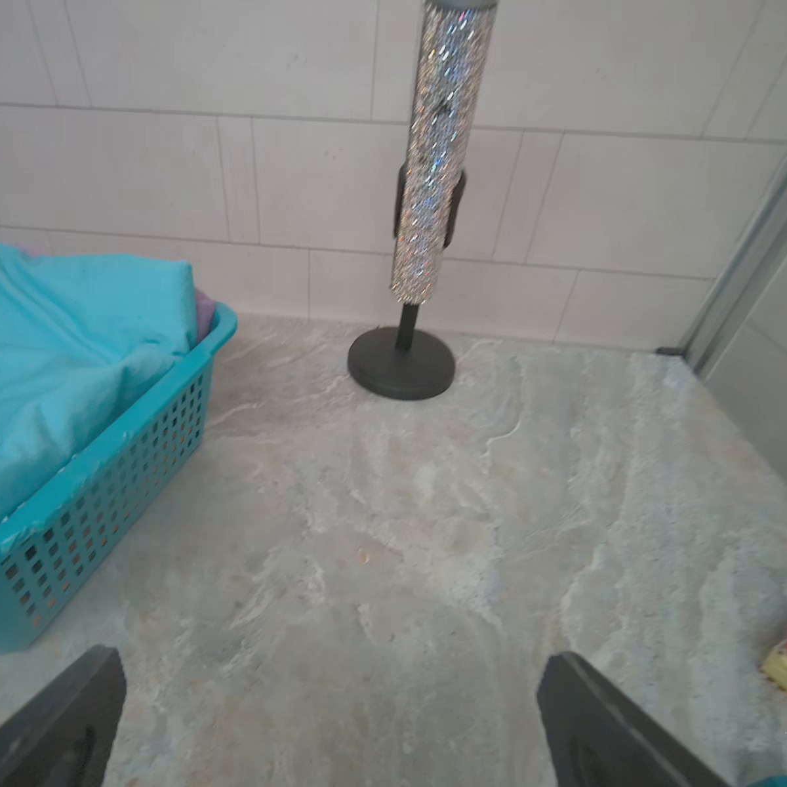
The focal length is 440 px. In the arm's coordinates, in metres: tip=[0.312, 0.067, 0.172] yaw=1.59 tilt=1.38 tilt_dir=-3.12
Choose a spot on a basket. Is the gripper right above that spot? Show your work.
Basket: pixel (128, 490)
Spot straight below the gripper: below the image
Offset right in the image: about -0.136 m
Offset up in the image: about 0.145 m
Image right, in the arm's axes = (cos(yaw), sin(yaw)) = (cos(1.59), sin(1.59)) = (-0.019, 1.000)
Image up, in the arm's axes = (-sin(yaw), cos(yaw)) = (-1.000, -0.019)
Move = offset right * image right + offset up * image up = -0.136 * (-0.019, 1.000) + 0.145 * (-1.000, -0.019) = (-0.142, -0.139) m
New position = tip + move = (0.312, 0.067) + (-0.142, -0.139) = (0.170, -0.072) m
Distance to move = sqrt((-0.142)^2 + (-0.139)^2) = 0.199 m
Lined up (within 0.02 m)? 0.199 >= 0.02, so no
